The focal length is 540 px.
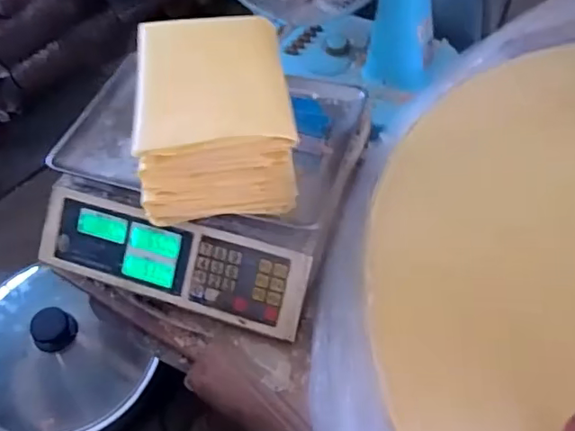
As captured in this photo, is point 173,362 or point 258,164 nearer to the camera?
point 258,164

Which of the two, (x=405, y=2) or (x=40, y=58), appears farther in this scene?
(x=40, y=58)

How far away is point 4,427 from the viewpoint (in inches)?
30.93

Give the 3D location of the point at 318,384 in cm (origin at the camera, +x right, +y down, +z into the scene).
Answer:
(3.1, 16.6, 52.1)

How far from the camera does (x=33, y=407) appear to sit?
855 mm

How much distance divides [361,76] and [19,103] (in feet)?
3.50

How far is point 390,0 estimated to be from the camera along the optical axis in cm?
71.2

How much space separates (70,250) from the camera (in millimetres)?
638

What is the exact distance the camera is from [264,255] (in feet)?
1.87

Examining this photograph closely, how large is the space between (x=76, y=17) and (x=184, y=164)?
1177 millimetres

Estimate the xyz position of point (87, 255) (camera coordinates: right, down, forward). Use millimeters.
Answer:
(-238, 47, 628)

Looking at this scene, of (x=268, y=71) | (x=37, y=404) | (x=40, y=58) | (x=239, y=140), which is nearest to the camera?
(x=239, y=140)

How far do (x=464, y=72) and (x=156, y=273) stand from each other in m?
0.48

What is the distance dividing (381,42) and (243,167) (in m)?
0.35

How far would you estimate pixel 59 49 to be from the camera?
147.7 cm

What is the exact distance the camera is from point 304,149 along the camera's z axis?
0.62m

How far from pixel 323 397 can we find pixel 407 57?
1.521 ft

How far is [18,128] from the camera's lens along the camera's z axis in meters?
1.46

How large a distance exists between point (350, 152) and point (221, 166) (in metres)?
0.19

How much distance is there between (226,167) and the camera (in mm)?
520

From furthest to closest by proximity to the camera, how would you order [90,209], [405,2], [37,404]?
[37,404], [405,2], [90,209]

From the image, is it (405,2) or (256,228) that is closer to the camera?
(256,228)

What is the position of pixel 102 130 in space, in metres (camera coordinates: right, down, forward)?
(-0.232, -0.106, 0.662)
